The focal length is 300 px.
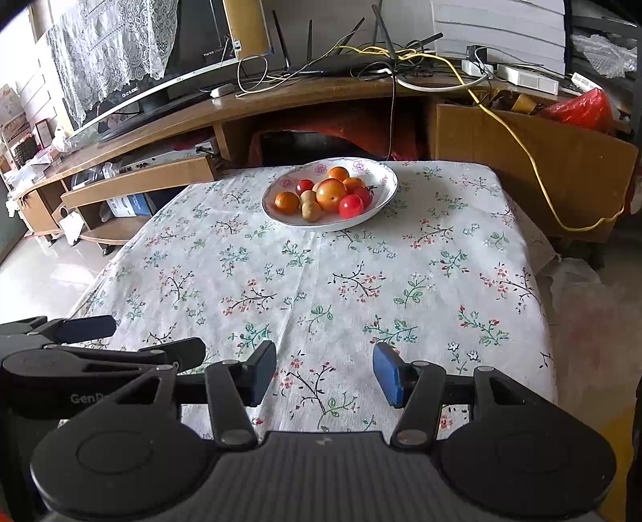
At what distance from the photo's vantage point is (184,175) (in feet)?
1.769

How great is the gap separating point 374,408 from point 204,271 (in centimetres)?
26.0

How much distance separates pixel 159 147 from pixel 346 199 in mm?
544

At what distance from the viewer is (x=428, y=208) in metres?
0.365

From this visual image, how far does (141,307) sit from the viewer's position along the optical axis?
0.319m

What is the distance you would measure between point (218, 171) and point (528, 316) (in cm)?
59.3

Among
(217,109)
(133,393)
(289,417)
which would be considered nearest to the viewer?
(133,393)

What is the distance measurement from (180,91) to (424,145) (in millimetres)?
786

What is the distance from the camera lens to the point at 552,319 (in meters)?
0.457

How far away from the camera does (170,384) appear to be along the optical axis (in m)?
0.073

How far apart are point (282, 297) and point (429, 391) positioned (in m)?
0.241

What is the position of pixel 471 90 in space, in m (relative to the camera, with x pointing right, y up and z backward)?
(0.240, 0.307, -0.372)

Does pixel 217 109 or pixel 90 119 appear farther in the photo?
pixel 90 119

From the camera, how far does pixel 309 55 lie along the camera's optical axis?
1.961 ft

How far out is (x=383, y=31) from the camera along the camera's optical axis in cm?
47.5

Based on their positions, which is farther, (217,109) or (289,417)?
(217,109)

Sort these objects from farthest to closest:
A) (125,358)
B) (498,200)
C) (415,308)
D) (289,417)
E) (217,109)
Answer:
(217,109) → (498,200) → (415,308) → (289,417) → (125,358)

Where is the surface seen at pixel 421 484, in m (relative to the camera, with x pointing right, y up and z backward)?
(0.017, -0.037, -0.042)

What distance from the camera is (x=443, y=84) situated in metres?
0.390

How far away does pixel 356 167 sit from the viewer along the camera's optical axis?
43.0 cm

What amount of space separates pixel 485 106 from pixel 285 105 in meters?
0.342

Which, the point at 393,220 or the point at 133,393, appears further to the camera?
the point at 393,220

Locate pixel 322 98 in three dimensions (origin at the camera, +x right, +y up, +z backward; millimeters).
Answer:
(-3, 312, -451)
